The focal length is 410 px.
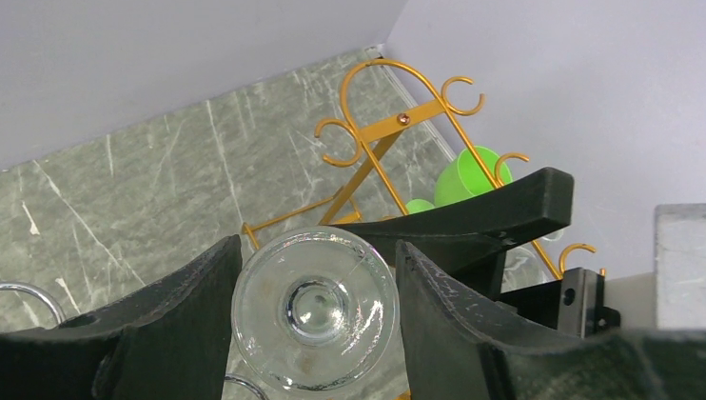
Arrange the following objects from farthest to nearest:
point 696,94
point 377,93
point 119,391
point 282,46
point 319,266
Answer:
point 377,93
point 282,46
point 696,94
point 319,266
point 119,391

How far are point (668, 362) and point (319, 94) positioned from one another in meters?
0.71

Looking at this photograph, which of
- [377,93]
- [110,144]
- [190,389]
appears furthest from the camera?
[377,93]

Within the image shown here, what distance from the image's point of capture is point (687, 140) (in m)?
0.51

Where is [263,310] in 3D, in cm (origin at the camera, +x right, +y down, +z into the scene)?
(-3.1, 3.8, 14.0)

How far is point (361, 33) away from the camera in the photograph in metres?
0.75

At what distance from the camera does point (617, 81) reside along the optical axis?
53.8 cm

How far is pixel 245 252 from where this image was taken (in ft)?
1.81

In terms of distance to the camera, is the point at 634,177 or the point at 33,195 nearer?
the point at 33,195

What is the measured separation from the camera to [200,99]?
2.039 ft

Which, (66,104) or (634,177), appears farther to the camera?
(634,177)

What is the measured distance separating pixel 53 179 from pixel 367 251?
0.53 metres

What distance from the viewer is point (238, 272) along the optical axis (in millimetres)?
132

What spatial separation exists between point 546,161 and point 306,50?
43.1 cm

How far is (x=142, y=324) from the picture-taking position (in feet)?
0.24

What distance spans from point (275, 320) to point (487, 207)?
0.318 ft

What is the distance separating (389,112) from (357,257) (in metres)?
0.63

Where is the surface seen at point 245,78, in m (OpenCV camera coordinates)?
(-0.172, -0.193, 0.647)

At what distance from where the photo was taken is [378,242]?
0.20 m

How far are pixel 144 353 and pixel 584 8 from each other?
0.63 metres

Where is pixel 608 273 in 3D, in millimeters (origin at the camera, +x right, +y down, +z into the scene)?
(408, 118, 666)

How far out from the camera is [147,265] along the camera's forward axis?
0.50m

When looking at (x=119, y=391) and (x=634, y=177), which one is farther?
(x=634, y=177)
